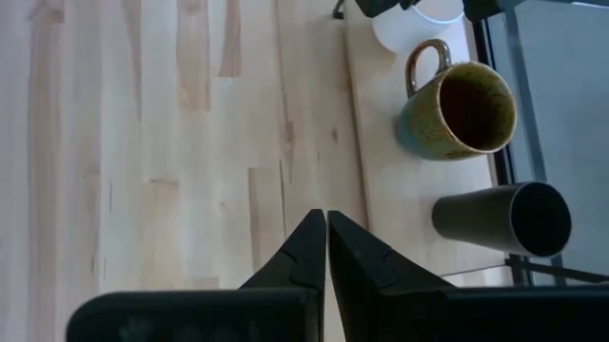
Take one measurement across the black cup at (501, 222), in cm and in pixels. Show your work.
Physical span ≈ 6.5 cm
Edge pixels: (501, 186), (501, 250)
Span in pixels = 250 − 186 = 64 px
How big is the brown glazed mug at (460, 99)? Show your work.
Physical span ≈ 10.5 cm
Edge pixels: (451, 158), (466, 62)
Span in pixels = √((466 − 451)² + (158 − 62)²) = 97 px
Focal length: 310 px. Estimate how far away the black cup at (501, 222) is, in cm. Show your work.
Distance from the camera = focal length × physical span / span in pixels = 310 × 6.5 / 64 = 31.5 cm
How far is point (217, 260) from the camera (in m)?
0.39
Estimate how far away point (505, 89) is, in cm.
34.0
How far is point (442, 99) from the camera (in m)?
0.38
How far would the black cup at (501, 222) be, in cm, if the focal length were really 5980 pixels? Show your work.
Distance from the camera = focal length × physical span / span in pixels = 5980 × 6.5 / 64 = 607.3 cm
